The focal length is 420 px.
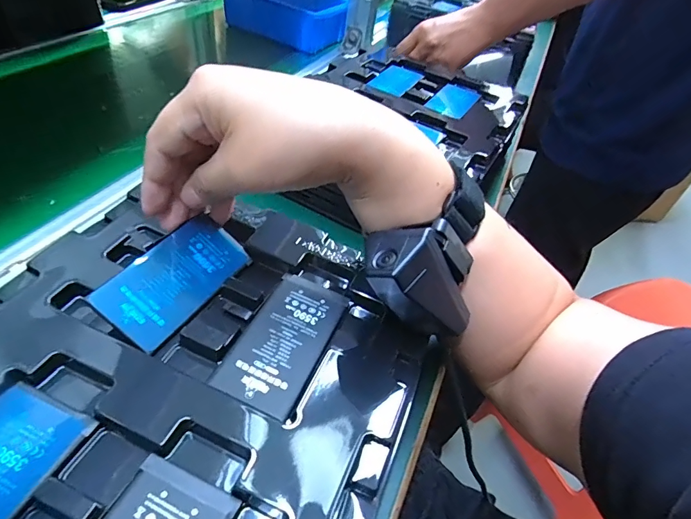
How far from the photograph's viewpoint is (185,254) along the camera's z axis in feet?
0.818

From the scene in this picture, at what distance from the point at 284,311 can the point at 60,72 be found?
0.631 m

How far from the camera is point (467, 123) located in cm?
44.5

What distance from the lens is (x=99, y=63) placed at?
0.665 m

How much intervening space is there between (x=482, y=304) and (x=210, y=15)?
885 millimetres

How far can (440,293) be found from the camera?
0.685 feet

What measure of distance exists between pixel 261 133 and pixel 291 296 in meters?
0.101

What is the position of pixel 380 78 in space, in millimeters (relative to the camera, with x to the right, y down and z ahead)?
(41, -214, 495)

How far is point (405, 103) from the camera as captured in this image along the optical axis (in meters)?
0.453

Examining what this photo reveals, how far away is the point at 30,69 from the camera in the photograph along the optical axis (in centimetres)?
60.4

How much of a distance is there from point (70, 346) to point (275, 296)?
10.6 centimetres

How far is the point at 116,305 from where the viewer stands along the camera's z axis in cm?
21.8

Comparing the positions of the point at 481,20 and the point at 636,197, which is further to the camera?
the point at 636,197

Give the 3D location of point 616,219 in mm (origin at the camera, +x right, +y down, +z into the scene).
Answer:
(403, -59, 623)

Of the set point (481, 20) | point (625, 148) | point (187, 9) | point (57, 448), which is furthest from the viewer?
point (187, 9)

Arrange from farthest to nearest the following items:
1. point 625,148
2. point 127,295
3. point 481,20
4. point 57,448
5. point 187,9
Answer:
point 187,9 → point 625,148 → point 481,20 → point 127,295 → point 57,448

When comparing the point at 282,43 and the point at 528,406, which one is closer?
the point at 528,406

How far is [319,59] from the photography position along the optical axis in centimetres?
72.3

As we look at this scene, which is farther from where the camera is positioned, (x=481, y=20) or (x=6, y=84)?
(x=6, y=84)

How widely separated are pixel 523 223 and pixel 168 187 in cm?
58.0

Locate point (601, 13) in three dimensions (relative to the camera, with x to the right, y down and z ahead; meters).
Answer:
(0.316, -0.304, 0.518)

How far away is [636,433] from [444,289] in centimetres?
9.8

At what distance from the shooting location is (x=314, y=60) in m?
0.725
